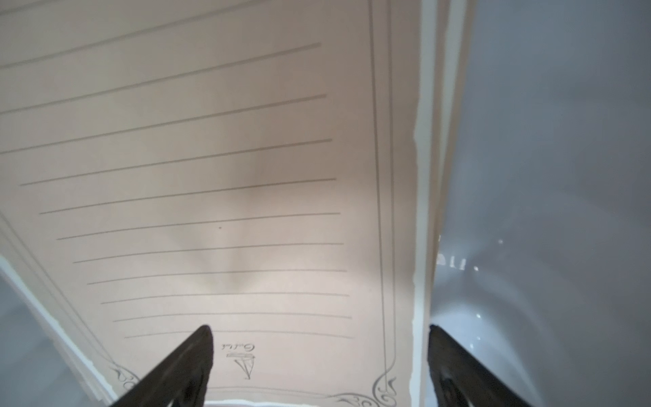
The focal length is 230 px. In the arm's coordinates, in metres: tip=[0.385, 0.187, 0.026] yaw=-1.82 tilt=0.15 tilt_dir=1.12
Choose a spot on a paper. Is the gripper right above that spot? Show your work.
Paper: pixel (209, 154)
Where the gripper would land: (321, 319)
Gap right in the image ≈ -0.040 m
Gap up in the image ≈ 0.067 m
Image right, in the arm's axes = (cos(yaw), sin(yaw)) = (cos(-1.82), sin(-1.82)) = (-0.247, -0.969)
Image up, in the arm's axes = (-sin(yaw), cos(yaw)) = (0.969, -0.247)
Move = gap right · image right + gap up · image up = -0.040 · (-0.247, -0.969) + 0.067 · (0.969, -0.247) = (0.075, 0.022) m
New position = tip + move = (0.385, 0.187) + (0.075, 0.022) = (0.460, 0.209) m
Distance to move = √(0.075² + 0.022²) = 0.078 m
Lined up (within 0.02 m)? 0.078 ≥ 0.02, so no
